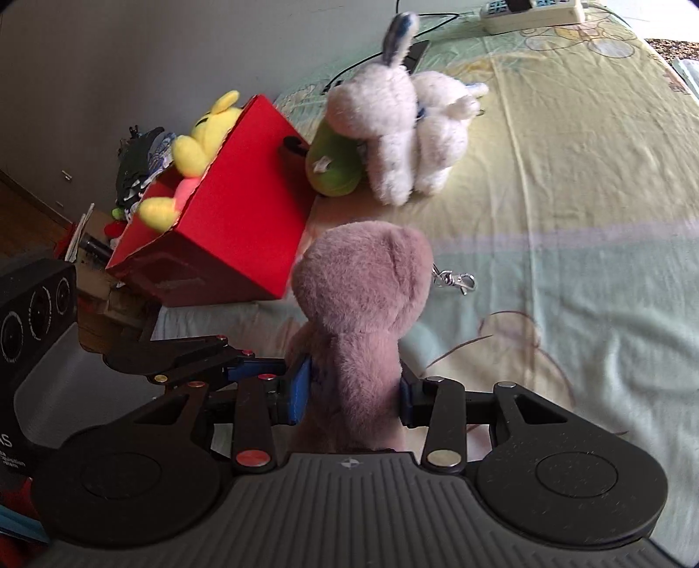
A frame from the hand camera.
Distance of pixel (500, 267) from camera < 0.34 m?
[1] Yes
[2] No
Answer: 1
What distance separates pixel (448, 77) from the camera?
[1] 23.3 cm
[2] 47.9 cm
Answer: 1
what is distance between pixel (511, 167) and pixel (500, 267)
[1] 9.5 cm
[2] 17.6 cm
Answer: 1
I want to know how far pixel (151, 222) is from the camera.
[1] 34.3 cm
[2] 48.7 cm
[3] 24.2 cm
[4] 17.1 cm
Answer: 3
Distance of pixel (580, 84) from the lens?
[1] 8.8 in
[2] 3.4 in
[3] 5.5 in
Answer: 1
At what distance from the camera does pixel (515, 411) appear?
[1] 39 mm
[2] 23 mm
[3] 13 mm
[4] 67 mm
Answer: 4
